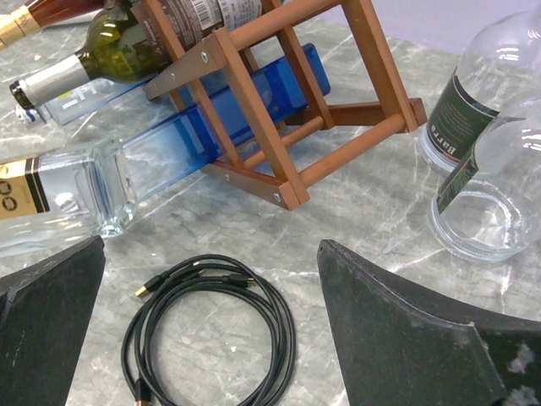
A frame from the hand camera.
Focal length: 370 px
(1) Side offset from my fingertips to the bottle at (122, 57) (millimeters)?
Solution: 91 millimeters to the left or so.
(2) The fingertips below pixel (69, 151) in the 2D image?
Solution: Yes.
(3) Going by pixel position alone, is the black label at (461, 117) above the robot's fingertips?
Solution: Yes.
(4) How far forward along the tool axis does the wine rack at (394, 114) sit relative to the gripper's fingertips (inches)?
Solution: Still 5.8 inches.
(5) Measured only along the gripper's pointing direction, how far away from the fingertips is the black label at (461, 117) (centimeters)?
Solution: About 20.5 centimeters, forward only.
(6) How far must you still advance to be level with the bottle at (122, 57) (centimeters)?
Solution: 24.7 centimeters.
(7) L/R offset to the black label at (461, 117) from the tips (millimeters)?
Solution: Probably 234 millimeters to the right.
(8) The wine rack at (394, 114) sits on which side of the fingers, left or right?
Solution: Right!
